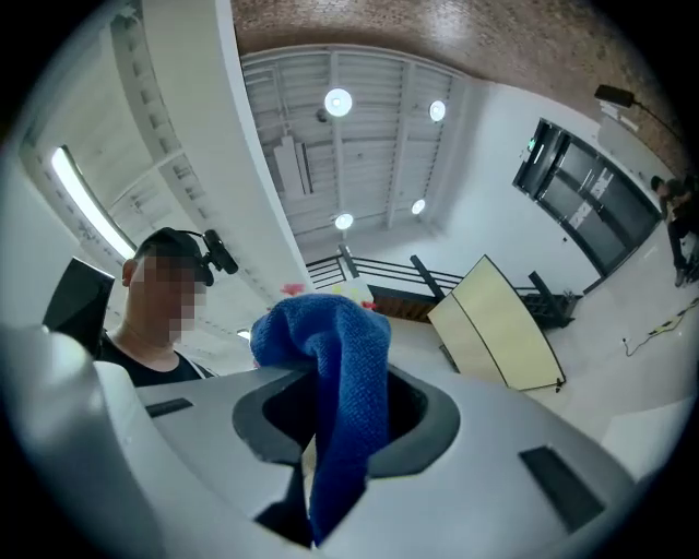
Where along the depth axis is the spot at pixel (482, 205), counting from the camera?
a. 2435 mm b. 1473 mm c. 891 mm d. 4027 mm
d
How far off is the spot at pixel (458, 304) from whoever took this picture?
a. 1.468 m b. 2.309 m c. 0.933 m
b
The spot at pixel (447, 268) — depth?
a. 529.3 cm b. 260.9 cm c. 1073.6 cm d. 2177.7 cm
a
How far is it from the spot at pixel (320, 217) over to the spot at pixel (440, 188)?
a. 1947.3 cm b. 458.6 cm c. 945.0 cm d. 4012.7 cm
b
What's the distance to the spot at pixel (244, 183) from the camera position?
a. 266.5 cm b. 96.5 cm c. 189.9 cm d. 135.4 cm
b
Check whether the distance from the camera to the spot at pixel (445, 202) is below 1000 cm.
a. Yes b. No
a
